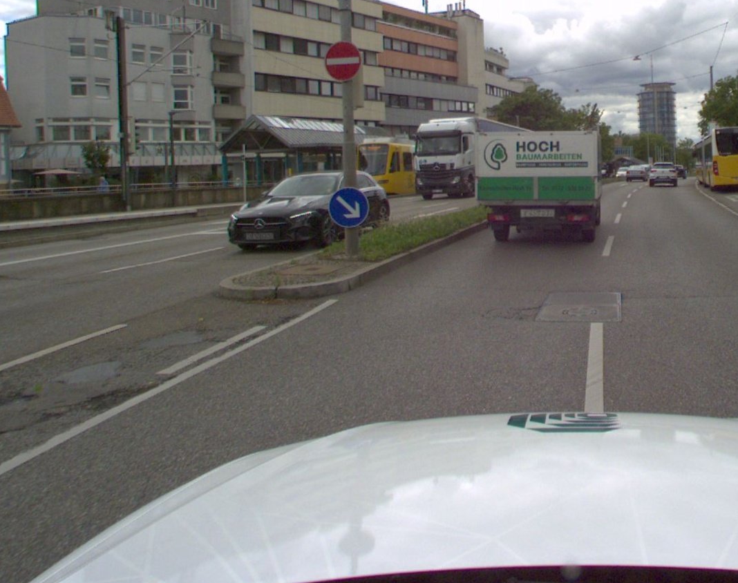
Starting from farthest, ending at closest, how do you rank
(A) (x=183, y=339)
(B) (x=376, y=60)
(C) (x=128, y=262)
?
(B) (x=376, y=60)
(C) (x=128, y=262)
(A) (x=183, y=339)

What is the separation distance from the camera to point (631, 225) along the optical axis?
14967 mm

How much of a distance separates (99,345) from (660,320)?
5.05 meters

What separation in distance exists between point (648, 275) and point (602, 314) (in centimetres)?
255

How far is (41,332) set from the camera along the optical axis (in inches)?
302

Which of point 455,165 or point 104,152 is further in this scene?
point 104,152

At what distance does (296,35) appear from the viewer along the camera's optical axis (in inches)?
2584

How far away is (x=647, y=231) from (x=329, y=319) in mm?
8949

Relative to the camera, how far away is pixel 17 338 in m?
7.53

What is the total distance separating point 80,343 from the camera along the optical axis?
7.08 meters

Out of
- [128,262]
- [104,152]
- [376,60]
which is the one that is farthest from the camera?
[376,60]

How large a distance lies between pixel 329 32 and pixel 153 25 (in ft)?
57.8

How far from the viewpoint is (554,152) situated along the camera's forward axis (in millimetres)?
10706

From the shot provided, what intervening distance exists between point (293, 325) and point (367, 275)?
251 centimetres

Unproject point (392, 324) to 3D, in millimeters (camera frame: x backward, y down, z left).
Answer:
(-6909, 308, -288)

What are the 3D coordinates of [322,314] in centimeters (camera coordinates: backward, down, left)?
(-752, 21, 40)

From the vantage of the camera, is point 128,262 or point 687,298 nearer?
point 687,298

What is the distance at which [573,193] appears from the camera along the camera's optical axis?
10741mm

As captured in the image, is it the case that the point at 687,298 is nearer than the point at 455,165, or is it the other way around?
the point at 687,298

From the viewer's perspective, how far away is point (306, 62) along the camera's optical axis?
6685 centimetres

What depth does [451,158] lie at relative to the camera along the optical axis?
31.8 meters

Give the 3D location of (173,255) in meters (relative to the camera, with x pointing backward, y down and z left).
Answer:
(-13.64, -0.75, 3.32)

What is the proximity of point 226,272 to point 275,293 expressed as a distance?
8.85 ft
